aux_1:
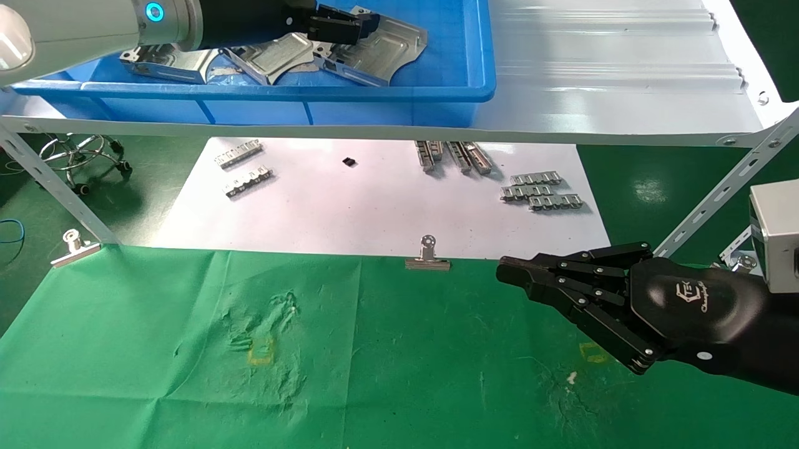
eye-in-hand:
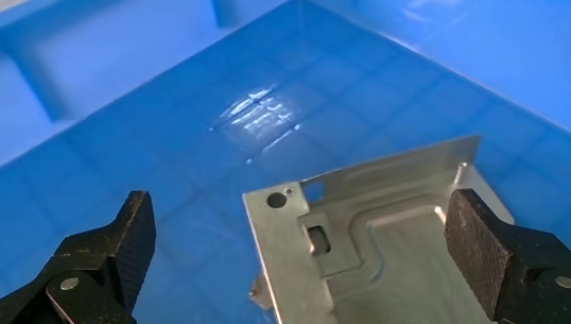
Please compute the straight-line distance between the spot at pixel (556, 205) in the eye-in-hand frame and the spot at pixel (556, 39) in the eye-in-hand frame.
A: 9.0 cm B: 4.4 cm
A
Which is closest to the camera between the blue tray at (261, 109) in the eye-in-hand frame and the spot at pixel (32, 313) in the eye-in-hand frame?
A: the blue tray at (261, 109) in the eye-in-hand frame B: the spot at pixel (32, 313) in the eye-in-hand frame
B
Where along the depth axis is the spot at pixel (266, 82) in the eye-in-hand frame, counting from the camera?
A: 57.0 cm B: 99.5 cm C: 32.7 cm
C
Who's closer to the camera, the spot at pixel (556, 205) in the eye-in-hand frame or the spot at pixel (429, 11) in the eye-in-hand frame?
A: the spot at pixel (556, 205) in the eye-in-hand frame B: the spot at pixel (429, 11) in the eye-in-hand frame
A
